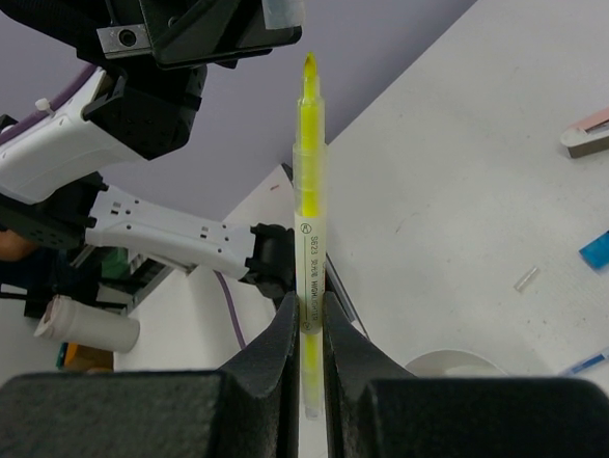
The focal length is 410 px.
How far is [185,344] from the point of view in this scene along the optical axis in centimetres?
80.4

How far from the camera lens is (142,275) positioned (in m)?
1.222

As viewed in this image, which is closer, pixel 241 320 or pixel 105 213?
pixel 105 213

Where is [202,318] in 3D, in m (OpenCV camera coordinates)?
(-0.200, 0.176, 0.804)

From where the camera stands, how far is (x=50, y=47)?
0.593 m

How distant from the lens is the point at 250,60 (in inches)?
27.03

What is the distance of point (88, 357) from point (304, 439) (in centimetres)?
225.0

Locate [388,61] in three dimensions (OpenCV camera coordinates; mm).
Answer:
(157, -311, 761)

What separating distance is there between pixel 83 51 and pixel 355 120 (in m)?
0.570

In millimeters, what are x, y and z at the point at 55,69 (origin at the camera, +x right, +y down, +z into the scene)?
(-366, -235, 613)

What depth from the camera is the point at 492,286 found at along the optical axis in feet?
1.542

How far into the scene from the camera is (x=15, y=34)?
1.879ft

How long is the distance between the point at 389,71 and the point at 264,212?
361 millimetres

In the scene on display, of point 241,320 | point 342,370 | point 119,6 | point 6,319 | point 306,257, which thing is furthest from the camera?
point 6,319

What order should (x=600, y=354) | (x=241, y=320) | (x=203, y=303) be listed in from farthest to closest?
(x=203, y=303) > (x=241, y=320) > (x=600, y=354)

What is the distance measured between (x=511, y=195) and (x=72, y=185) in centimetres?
51.7

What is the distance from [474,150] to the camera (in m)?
0.564

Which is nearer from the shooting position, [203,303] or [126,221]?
[126,221]

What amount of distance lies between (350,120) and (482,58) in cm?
27.4

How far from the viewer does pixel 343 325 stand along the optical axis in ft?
0.351

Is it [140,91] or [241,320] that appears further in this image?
[241,320]

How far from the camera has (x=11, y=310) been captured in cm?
242.3

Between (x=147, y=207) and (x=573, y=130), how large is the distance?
1.668 ft
